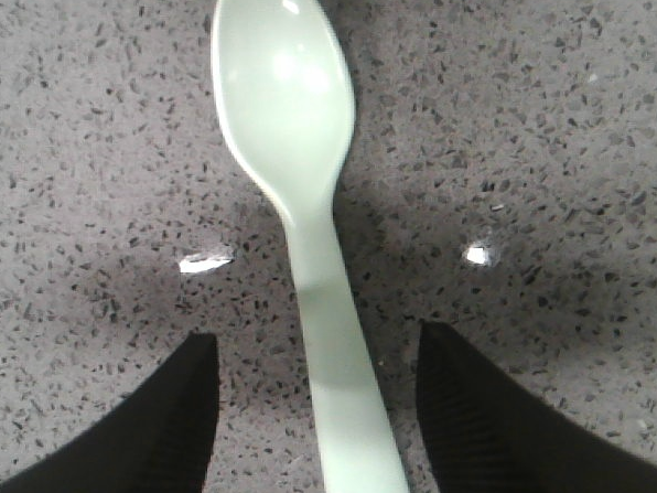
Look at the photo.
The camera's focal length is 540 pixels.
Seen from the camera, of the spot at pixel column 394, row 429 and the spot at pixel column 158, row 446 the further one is the spot at pixel column 394, row 429.
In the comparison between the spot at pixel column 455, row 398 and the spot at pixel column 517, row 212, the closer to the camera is the spot at pixel column 455, row 398.
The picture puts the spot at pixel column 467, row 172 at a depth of 132 mm.
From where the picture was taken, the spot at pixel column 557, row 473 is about 69 mm away.
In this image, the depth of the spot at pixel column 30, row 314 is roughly 140 mm.
